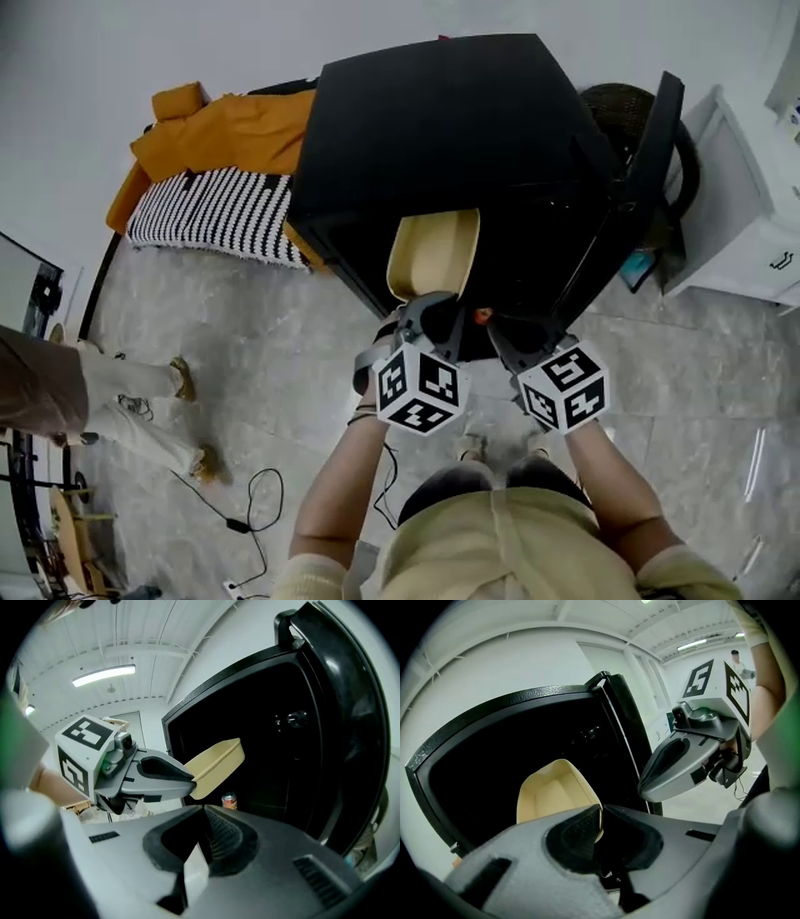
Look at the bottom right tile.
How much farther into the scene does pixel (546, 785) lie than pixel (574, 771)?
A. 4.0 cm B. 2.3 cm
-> B. 2.3 cm
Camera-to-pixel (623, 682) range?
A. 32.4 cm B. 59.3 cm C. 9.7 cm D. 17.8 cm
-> D. 17.8 cm
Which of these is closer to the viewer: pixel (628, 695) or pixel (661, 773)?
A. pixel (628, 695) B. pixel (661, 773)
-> B. pixel (661, 773)
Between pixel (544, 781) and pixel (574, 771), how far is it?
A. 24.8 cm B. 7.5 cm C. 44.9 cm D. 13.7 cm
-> B. 7.5 cm
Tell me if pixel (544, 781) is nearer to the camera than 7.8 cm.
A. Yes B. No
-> B. No
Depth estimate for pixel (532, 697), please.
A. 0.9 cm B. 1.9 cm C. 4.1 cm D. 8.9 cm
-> D. 8.9 cm
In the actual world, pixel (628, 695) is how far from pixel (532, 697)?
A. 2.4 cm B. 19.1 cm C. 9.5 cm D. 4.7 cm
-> B. 19.1 cm
